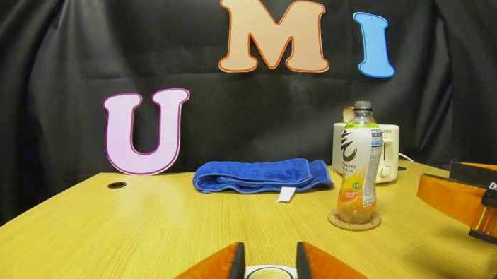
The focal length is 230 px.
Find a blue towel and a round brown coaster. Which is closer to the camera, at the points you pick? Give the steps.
Blue towel: pixel (249, 177), depth ≈ 50.1 cm
Round brown coaster: pixel (375, 220), depth ≈ 29.0 cm
Comparison: 29.0 < 50.1
Closer to the camera: round brown coaster
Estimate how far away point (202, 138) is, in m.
0.654
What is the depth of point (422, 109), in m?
0.685
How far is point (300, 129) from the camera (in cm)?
69.5
